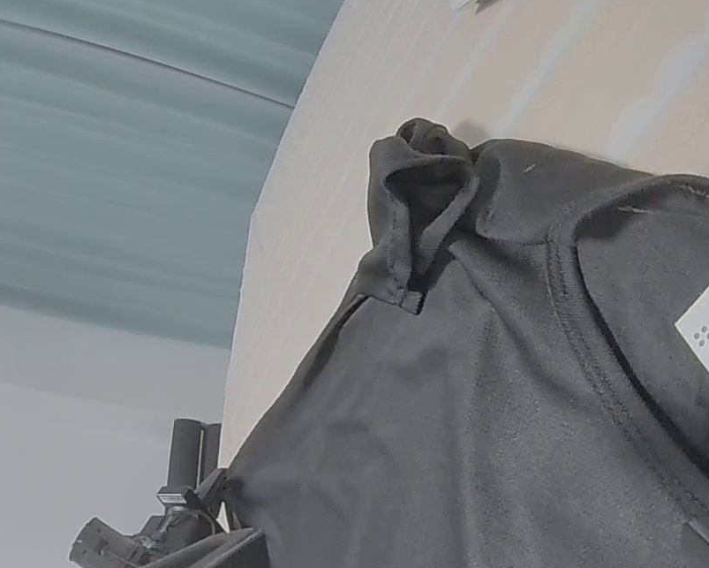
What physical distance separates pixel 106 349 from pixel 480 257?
105.98 inches

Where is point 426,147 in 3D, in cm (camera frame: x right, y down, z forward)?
(3.5, -6.9, 22.4)

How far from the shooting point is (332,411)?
35.4 centimetres

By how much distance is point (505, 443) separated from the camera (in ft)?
0.525

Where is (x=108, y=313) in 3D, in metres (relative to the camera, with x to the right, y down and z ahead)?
(-1.383, 0.149, 2.496)

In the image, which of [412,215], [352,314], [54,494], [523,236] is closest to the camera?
[523,236]

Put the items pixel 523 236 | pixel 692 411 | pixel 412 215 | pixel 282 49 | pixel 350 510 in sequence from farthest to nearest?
pixel 282 49 → pixel 350 510 → pixel 412 215 → pixel 523 236 → pixel 692 411

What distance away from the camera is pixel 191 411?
2517 mm

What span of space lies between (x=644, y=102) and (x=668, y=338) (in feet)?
0.292

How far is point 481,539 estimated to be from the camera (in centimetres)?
15.7

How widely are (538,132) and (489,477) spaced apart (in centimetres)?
15.4

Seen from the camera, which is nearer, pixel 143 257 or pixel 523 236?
pixel 523 236

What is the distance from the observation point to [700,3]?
119 millimetres

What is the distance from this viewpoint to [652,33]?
0.139 meters

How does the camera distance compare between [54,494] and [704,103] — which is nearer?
[704,103]

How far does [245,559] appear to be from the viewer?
0.087m

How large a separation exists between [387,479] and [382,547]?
38 millimetres

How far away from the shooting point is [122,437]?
2.301 m

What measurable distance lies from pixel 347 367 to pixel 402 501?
132mm

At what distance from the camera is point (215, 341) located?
2774 millimetres

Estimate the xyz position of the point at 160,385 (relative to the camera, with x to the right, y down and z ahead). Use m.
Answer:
(-1.092, 0.545, 2.501)

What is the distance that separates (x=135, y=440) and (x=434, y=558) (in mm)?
2557

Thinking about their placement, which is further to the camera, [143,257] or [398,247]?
[143,257]
